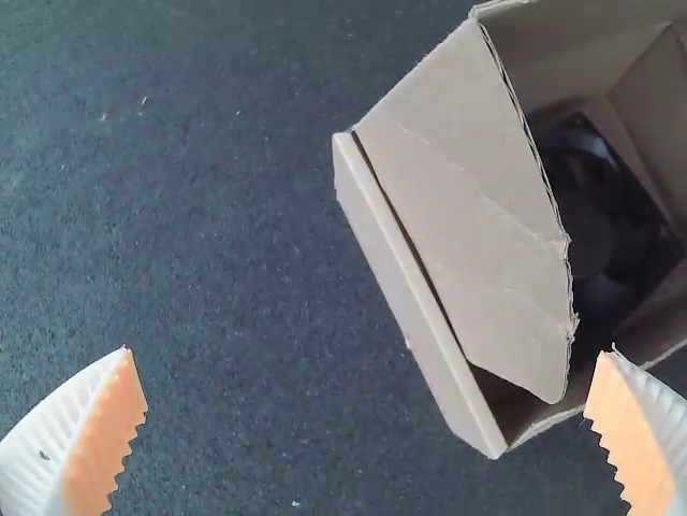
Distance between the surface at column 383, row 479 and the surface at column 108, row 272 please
17.1 cm
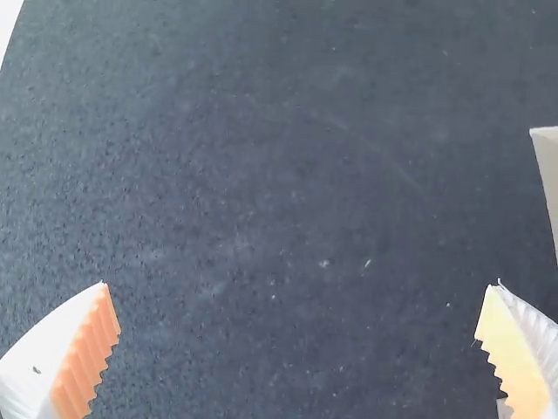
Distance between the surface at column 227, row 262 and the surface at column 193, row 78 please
14.4 cm
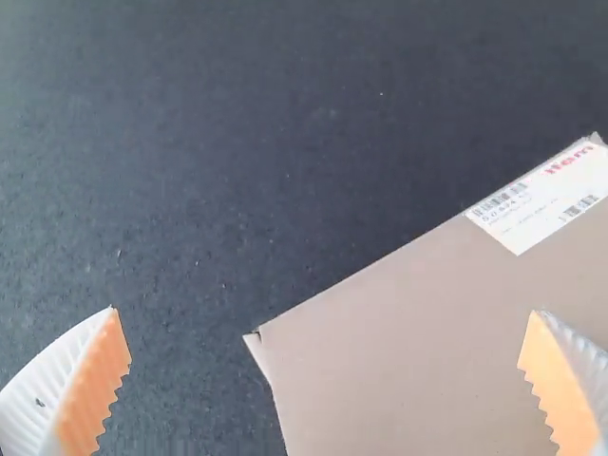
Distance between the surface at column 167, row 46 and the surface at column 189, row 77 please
4.0 cm
